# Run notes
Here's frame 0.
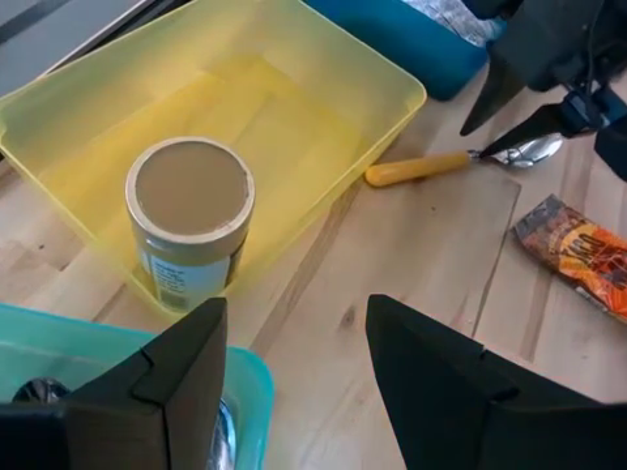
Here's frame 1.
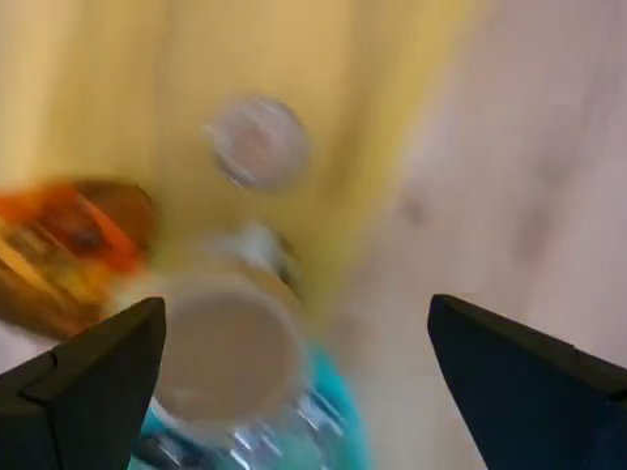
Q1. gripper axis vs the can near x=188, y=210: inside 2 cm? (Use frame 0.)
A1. no

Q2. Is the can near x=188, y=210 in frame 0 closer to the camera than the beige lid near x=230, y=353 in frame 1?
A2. no

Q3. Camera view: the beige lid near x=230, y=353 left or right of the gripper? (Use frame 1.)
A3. left

